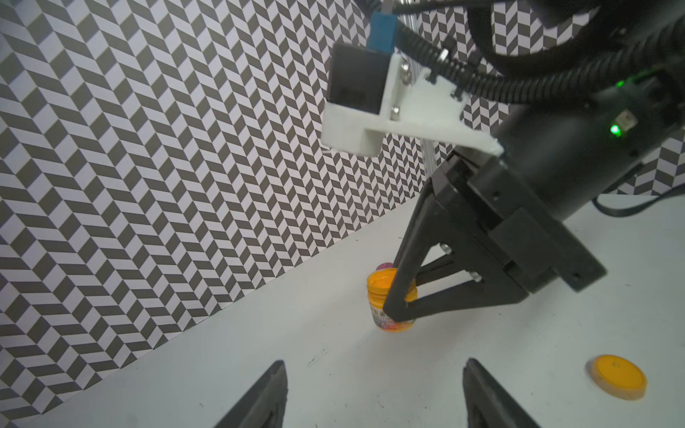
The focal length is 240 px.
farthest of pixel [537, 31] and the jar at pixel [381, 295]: pixel [537, 31]
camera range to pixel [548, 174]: 0.106 m
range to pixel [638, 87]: 0.092 m
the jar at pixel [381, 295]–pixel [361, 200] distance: 0.530 m
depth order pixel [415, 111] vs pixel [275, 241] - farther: pixel [275, 241]
